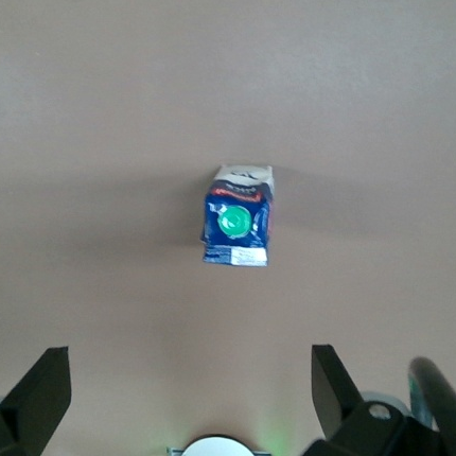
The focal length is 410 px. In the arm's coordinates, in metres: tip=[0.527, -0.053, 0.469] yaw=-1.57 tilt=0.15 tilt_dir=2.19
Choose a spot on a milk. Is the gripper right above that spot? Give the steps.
Milk: at (237, 217)
Going straight down, the gripper lands at: (237, 208)
Offset right in the image: about 0.000 m
Offset up in the image: about -0.010 m
Image right, in the arm's axes = (cos(yaw), sin(yaw)) = (cos(-1.57), sin(-1.57)) = (0.001, -1.000)
Image up, in the arm's axes = (-sin(yaw), cos(yaw)) = (1.000, 0.001)
Move = offset right * image right + offset up * image up = 0.000 * (0.001, -1.000) + (-0.010) * (1.000, 0.001) = (-0.010, 0.000) m
New position = tip + move = (0.527, -0.053) + (-0.010, 0.000) = (0.517, -0.053) m
Length of the move = sqrt((-0.010)^2 + 0.000^2) = 0.010 m
Lined up (within 0.02 m)? 0.010 < 0.02, so yes
